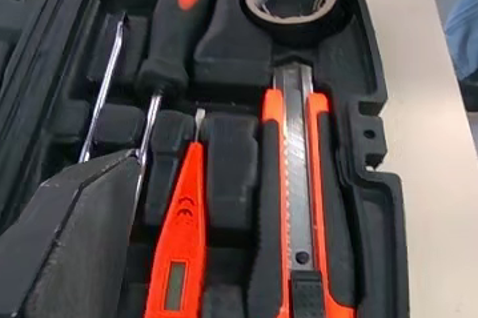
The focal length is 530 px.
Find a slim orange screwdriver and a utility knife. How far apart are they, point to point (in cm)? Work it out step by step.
Slim orange screwdriver: pixel (169, 312), depth ≈ 17.0 cm
Utility knife: pixel (301, 233), depth ≈ 19.2 cm
Offset in the image plane ≈ 4.9 cm
Depth offset = 19.2 - 17.0 = 2.2 cm
Total distance = √(offset in the image plane² + depth offset²) = √(4.9² + 2.2²) = 5.4 cm
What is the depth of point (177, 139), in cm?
21.1
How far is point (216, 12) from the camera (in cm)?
25.9
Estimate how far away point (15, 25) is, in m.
0.239
